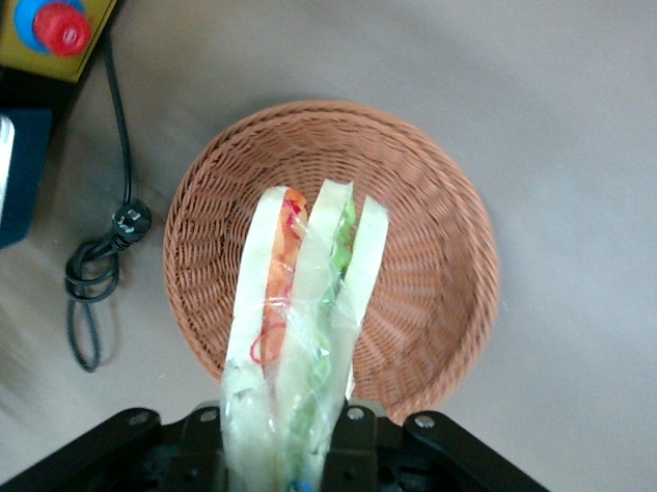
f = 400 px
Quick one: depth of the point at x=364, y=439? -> about 101 mm
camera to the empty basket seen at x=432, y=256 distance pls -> about 358 mm
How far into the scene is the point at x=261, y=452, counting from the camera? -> about 110 mm
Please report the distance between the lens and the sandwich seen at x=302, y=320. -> about 132 mm
